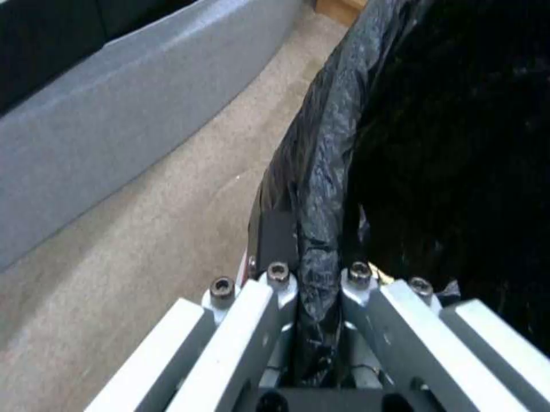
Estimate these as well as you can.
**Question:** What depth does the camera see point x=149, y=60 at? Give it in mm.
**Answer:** Close to 430 millimeters.

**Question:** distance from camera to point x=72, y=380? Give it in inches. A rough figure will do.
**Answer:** Roughly 15 inches.

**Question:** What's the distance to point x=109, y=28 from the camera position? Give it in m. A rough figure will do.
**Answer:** Looks like 0.39 meters.

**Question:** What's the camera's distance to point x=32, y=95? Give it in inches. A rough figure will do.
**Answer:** I'd estimate 13 inches.

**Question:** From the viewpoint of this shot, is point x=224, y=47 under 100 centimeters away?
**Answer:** Yes

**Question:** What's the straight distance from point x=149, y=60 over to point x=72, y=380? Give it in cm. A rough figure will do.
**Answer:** Close to 36 centimeters.

